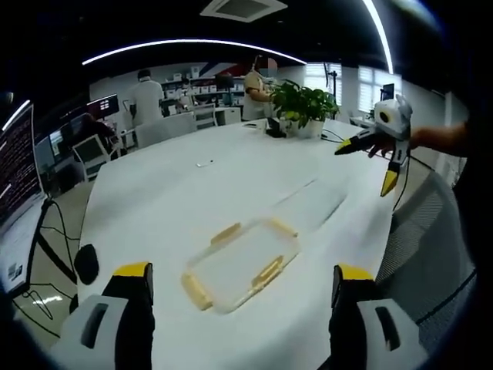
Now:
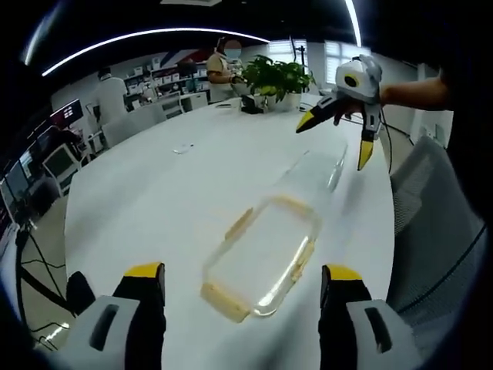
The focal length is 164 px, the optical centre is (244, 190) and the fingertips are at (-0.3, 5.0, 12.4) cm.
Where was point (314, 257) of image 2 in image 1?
[282, 276]
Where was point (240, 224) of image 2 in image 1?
[227, 235]
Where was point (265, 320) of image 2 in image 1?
[223, 315]
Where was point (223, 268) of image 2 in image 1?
[204, 267]
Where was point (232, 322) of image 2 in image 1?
[197, 308]
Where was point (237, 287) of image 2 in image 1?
[210, 284]
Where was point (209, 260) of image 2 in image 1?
[193, 259]
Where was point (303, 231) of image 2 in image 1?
[279, 252]
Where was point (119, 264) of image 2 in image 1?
[124, 250]
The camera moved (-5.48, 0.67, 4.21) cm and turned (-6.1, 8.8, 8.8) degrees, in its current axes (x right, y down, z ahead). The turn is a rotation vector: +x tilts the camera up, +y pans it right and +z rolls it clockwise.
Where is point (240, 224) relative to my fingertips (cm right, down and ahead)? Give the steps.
In image 1: (227, 235)
Lens distortion: small
With the camera's turn undone = (227, 235) rotated by (6.1, -8.8, -8.8) degrees = (208, 222)
Shift in x = 208 - 240 = -32 px
Pixels from centre = 208 - 244 = -36 px
Depth = (focal length · move right - pixels from centre · move ahead) / shift = (164 · (-5.48) - (-36) · 4.21) / (-32) = (-898.72 - (-151.56)) / (-32) = -747.16 / (-32) = 23.3 cm
Right of the camera = (x - centre x) · depth / focal length = (240 - 244) · 23.3 / 164 = -0.6 cm
Down from the camera = (y - centre y) · depth / focal length = (224 - 190) · 23.3 / 164 = 4.8 cm
From the fingertips = (right, down, depth) - fingertips = (-0.6, 4.8, 23.3) - (-0.3, 5.0, 12.4) = (-0.3, -0.2, 10.9) cm
Between the fingers? no
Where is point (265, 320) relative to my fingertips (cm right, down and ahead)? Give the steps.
In image 1: (223, 315)
Lens distortion: too large to triangulate
Depth by eye ≈ 13.8 cm
Right of the camera ≈ 2.4 cm
Down from the camera ≈ 14.4 cm
From the fingertips = (right, down, depth) - fingertips = (2.4, 14.4, 13.8) - (-0.3, 5.0, 12.4) = (2.7, 9.4, 1.4) cm
Between the fingers? no
